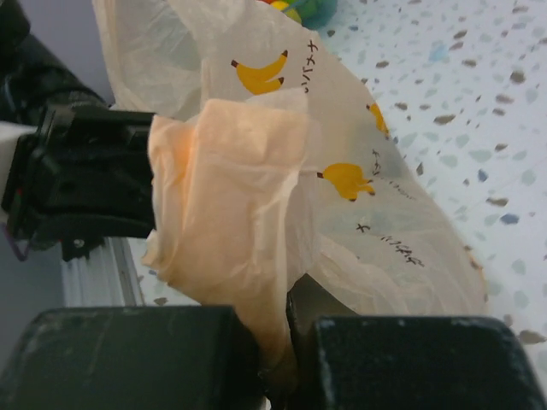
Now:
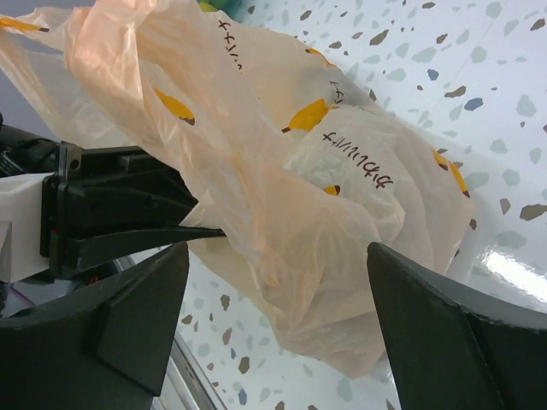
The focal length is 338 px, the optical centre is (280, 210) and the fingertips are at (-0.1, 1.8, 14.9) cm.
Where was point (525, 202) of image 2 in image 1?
[525, 326]
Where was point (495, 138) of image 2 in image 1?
[518, 258]
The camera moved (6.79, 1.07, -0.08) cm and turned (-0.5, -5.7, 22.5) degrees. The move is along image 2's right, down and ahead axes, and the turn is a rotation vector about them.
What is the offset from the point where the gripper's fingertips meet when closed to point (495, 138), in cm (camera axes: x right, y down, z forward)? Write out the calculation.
Match in image 1: (518, 258)
Lens distortion: small
Corrected for the turn = (518, 258) rotated by (0.5, 5.7, -22.5) degrees = (571, 150)
Shift in x = 571 − 495 = 76 px
Pixels from centre = 571 − 280 = 291 px
Depth = (focal length × move right − pixels from centre × move ahead) ÷ shift = (338 × 6.79 − 291 × (-0.08)) ÷ 76 = (2295.02 − (-23.28)) ÷ 76 = 2318.3 ÷ 76 = 30.5 cm
Right of the camera ≈ 19.7 cm
Down from the camera ≈ -6.6 cm
From the fingertips = (right, down, depth) − fingertips = (19.7, -6.6, 30.5) − (-0.1, 1.8, 14.9) = (19.8, -8.4, 15.6) cm
If I closed now, would that point be between the fingertips? no
